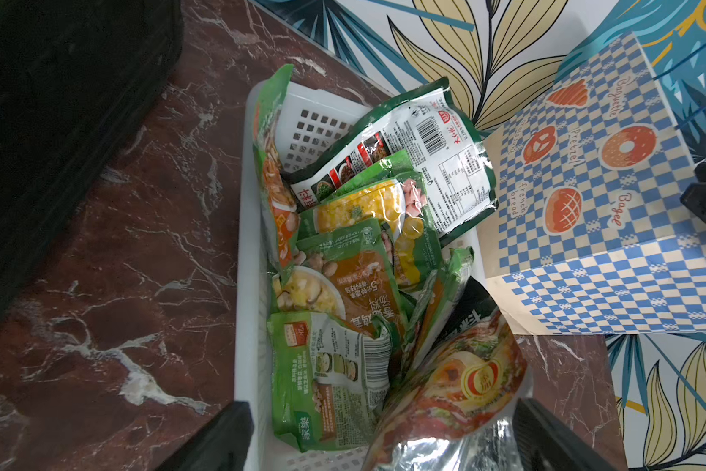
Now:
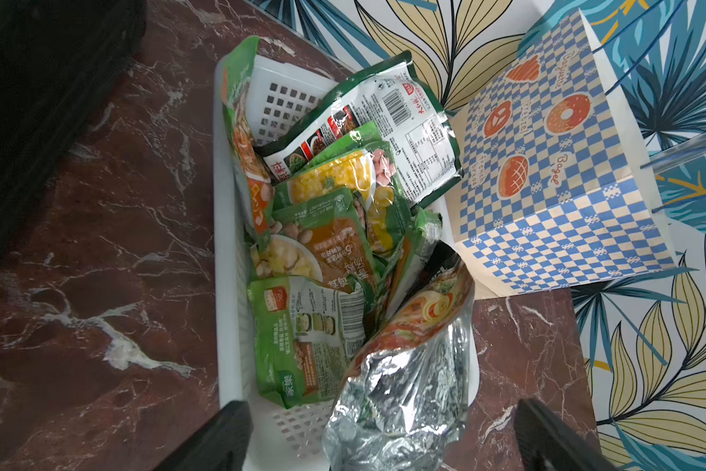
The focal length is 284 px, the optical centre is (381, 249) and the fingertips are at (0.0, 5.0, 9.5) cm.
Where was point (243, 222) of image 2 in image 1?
[267, 251]
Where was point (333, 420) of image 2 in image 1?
out of view
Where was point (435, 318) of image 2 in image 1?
[477, 396]
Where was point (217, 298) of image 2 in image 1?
[237, 329]
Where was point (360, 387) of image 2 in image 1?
out of view
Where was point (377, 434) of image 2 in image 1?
out of view
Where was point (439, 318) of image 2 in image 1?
[483, 399]
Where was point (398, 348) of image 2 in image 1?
[436, 437]
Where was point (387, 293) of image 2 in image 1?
[415, 340]
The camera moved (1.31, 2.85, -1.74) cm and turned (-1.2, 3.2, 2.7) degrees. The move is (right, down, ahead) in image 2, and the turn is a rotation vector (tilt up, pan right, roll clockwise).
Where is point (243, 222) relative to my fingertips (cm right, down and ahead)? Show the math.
Same point in image 1: (267, 251)
Lens distortion: small
With the camera's turn undone = (267, 251) rotated by (1.2, -3.2, -2.7) degrees = (248, 251)
Disparity in y = 251 - 222 = 29 px
Pixels from centre = 251 - 249 = 2 px
Depth = (focal length · move down - pixels from centre · move ahead) / disparity = (284 · 2.85 - 2 · (-1.74)) / 29 = (809.4 - (-3.48)) / 29 = 812.88 / 29 = 28.0 cm
Right of the camera ≈ -13.6 cm
Down from the camera ≈ -2.5 cm
From the fingertips = (right, down, depth) - fingertips = (-13.6, -2.5, 28.0) - (0.0, 5.0, 9.5) = (-13.6, -7.5, 18.5) cm
Between the fingers? no
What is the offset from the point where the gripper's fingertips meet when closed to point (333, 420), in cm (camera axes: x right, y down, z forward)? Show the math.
Same point in image 1: out of view, so can't triangulate
Depth by eye ≈ 16.2 cm
Right of the camera ≈ -2.7 cm
Down from the camera ≈ 9.1 cm
From the fingertips = (right, down, depth) - fingertips = (-2.7, 9.1, 16.2) - (0.0, 5.0, 9.5) = (-2.7, 4.1, 6.7) cm
Between the fingers? no
